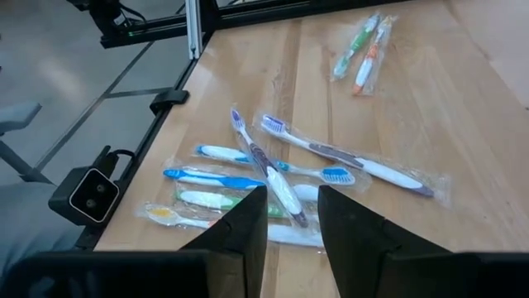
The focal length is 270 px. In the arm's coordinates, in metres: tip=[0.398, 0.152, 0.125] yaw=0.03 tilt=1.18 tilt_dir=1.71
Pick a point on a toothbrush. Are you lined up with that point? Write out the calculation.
Toothbrush: pixel (273, 124)
Where the gripper would land if lowered straight down: (322, 294)
Error right in the picture ≈ -0.027 m
Error up in the picture ≈ 0.172 m
Picture right, in the arm's axes = (cos(yaw), sin(yaw)) = (cos(0.03), sin(0.03)) = (1.000, 0.030)
Picture up, in the arm's axes = (-sin(yaw), cos(yaw)) = (-0.030, 1.000)
Move = error right · picture right + error up · picture up = -0.027 · (1.000, 0.030) + 0.172 · (-0.030, 1.000) = (-0.032, 0.171) m
Target = tip + move = (0.398, 0.152) + (-0.032, 0.171) = (0.366, 0.323) m
Distance to move = √((-0.032)² + 0.171²) = 0.174 m
Lined up (within 0.02 m)? 0.174 ≥ 0.02, so no
